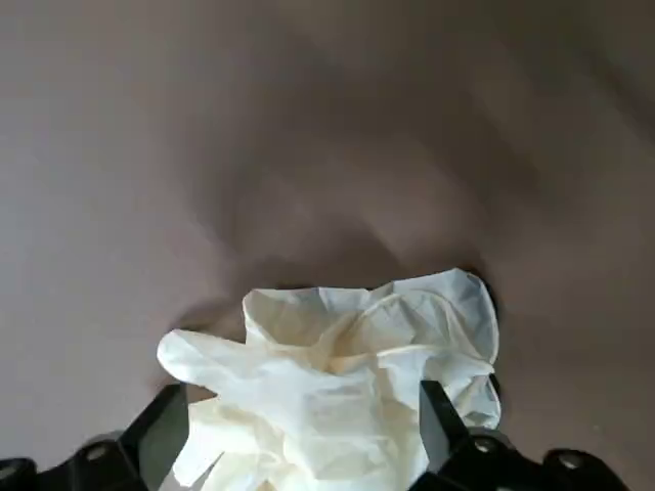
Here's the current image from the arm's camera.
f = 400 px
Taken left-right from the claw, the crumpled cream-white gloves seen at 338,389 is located 0.012 metres right.
